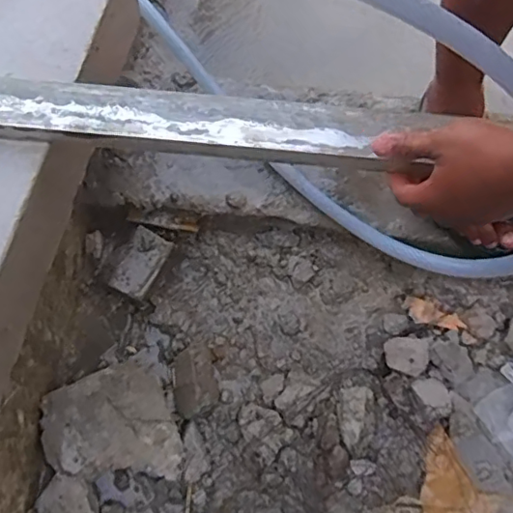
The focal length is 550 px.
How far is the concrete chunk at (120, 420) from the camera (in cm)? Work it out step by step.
Edges: (40, 424), (176, 424)
Actual size ≈ 15.4 cm
Apparent size = 176 - 40 = 136 px
Depth = focal length × actual size / apparent size = 550 × 15.4 / 136 = 62.3 cm
